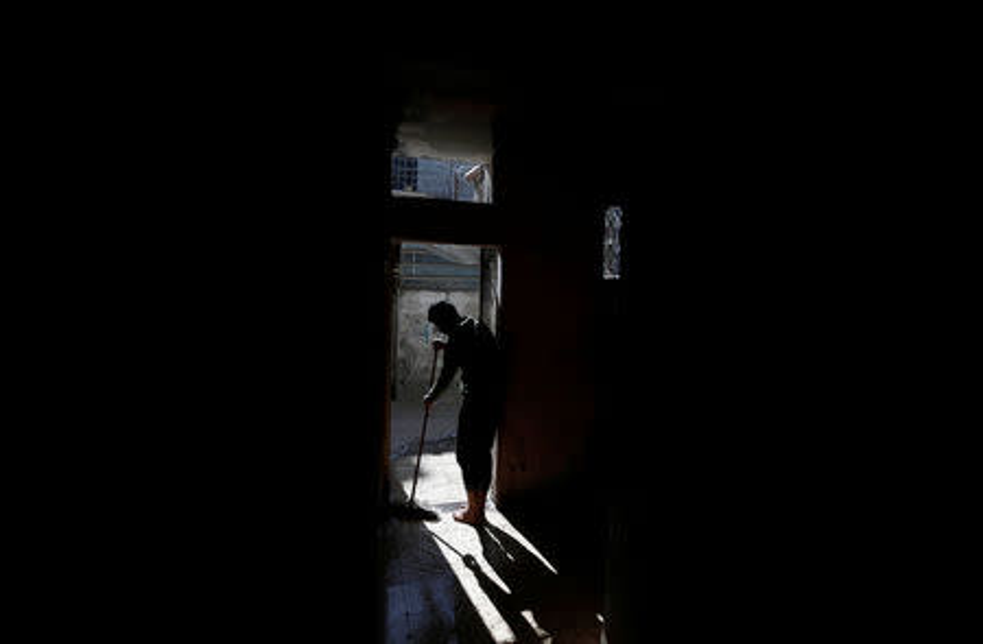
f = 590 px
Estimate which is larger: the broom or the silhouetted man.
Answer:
The silhouetted man comes out bigger.
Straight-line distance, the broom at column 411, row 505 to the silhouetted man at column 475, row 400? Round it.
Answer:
They're about 1.0 m apart.
